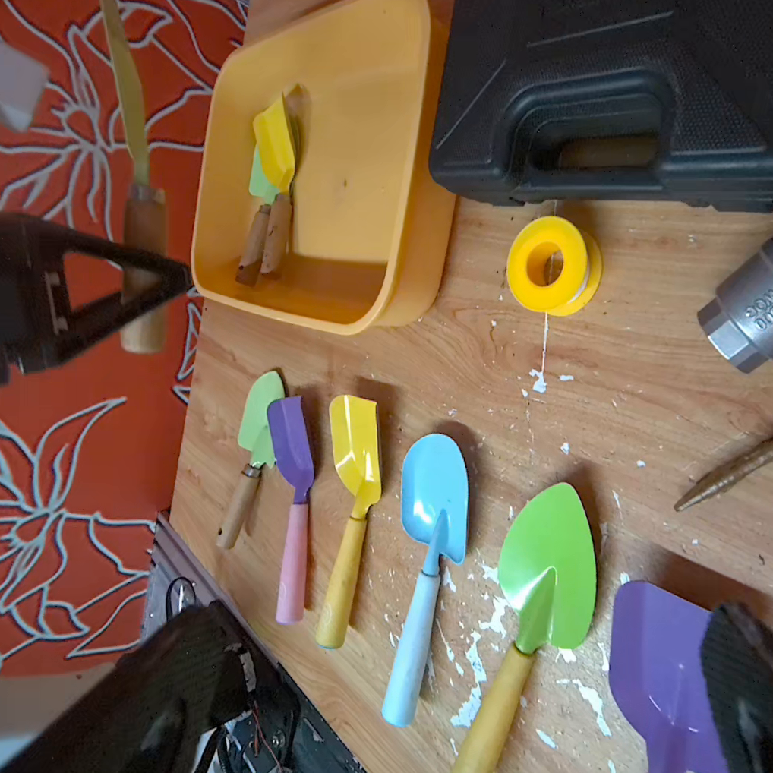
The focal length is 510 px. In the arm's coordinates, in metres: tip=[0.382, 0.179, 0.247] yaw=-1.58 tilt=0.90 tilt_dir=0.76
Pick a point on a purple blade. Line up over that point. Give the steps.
Purple blade: pixel (657, 682)
Spot straight below the gripper: (752, 495)
Offset right in the picture ≈ -0.052 m
Offset up in the picture ≈ -0.099 m
Picture right, in the arm's axes = (cos(yaw), sin(yaw)) = (cos(-1.58), sin(-1.58)) = (-0.009, -1.000)
Picture up, in the arm's axes = (-sin(yaw), cos(yaw)) = (1.000, -0.009)
Move = offset right · picture right + offset up · picture up = -0.052 · (-0.009, -1.000) + (-0.099) · (1.000, -0.009) = (-0.099, 0.053) m
Goal = tip + move = (0.382, 0.179) + (-0.099, 0.053) = (0.283, 0.232) m
Length of the move = √((-0.099)² + 0.053²) = 0.112 m
Already lined up (within 0.02 m)? 0.112 ≥ 0.02, so no
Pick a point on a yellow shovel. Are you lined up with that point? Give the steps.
Yellow shovel: pixel (353, 413)
Spot straight below the gripper: (752, 495)
Offset right in the picture ≈ -0.308 m
Offset up in the picture ≈ 0.037 m
Picture right, in the arm's axes = (cos(yaw), sin(yaw)) = (cos(-1.58), sin(-1.58)) = (-0.009, -1.000)
Picture up, in the arm's axes = (-sin(yaw), cos(yaw)) = (1.000, -0.009)
Move = offset right · picture right + offset up · picture up = -0.308 · (-0.009, -1.000) + 0.037 · (1.000, -0.009) = (0.040, 0.308) m
Goal = tip + move = (0.382, 0.179) + (0.040, 0.308) = (0.422, 0.487) m
Length of the move = √(0.040² + 0.308²) = 0.311 m
Lined up (within 0.02 m)? 0.311 ≥ 0.02, so no
